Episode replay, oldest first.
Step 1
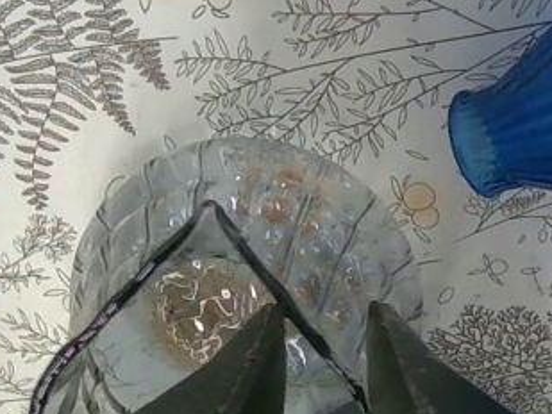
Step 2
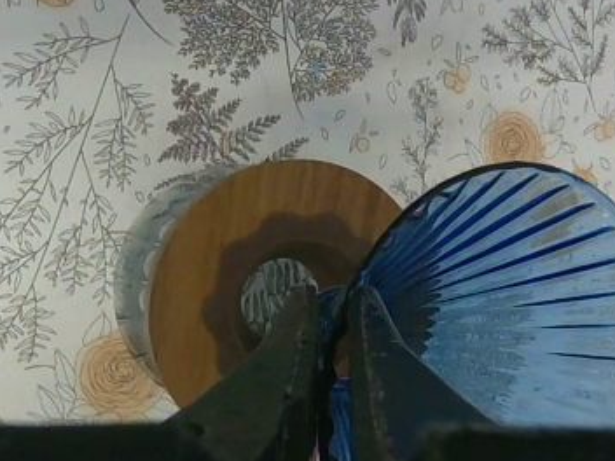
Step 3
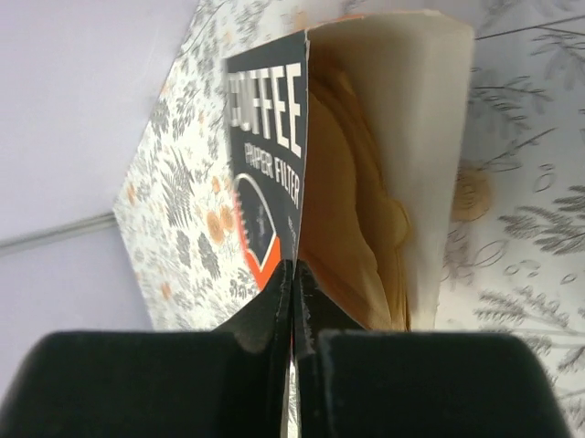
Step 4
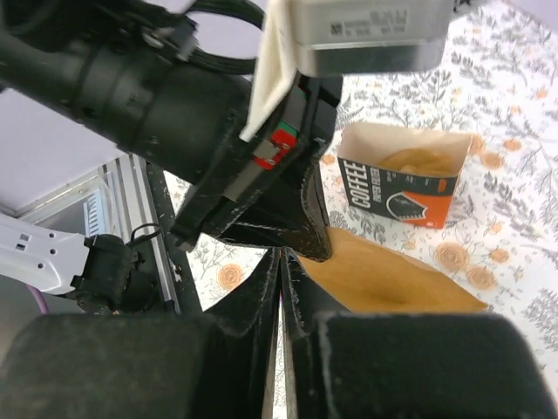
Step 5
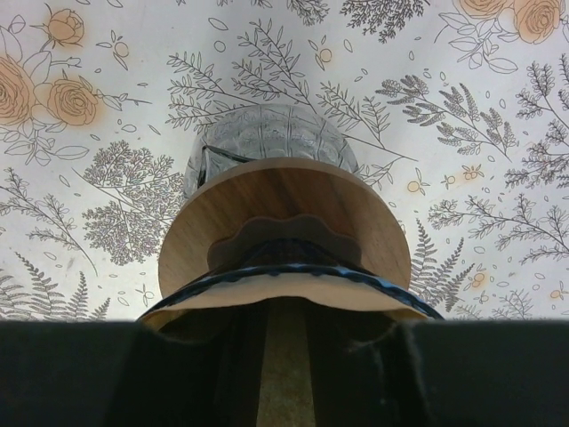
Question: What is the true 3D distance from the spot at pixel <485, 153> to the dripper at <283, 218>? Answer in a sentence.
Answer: The distance is about 0.190 m.

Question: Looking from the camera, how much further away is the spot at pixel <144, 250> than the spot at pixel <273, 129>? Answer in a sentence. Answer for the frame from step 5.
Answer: It's 0.046 m farther away.

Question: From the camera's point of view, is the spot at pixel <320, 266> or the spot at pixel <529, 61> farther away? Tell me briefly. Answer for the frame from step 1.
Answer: The spot at pixel <320, 266>, I'd say.

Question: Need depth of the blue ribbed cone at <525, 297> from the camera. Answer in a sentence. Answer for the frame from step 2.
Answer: I'd estimate 0.187 m.

